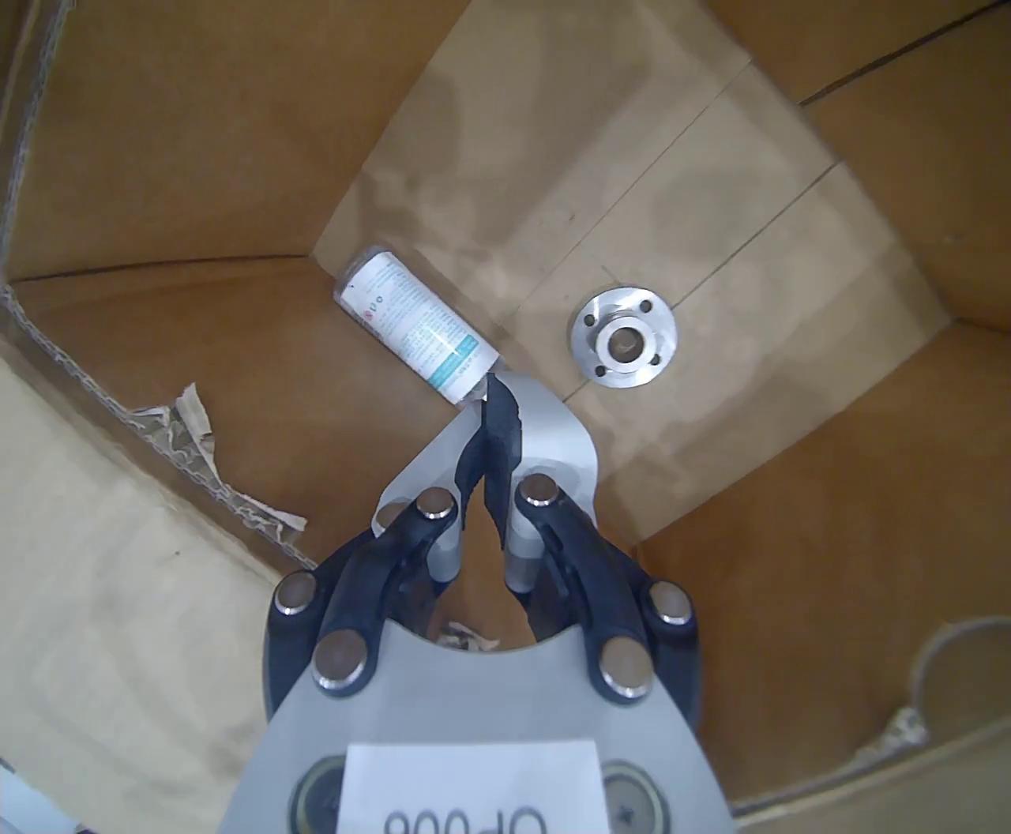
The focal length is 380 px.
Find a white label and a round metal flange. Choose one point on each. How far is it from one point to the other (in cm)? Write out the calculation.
White label: pixel (384, 296), depth ≈ 20.4 cm
Round metal flange: pixel (622, 339), depth ≈ 21.5 cm
Difference across the image ≈ 13.5 cm
Depth difference = 21.5 − 20.4 = 1.1 cm
Straight-line distance = √(difference across the image² + depth difference²) = √(13.5² + 1.1²) = 13.5 cm
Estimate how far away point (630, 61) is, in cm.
16.6
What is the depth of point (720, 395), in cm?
21.7
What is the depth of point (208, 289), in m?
0.154
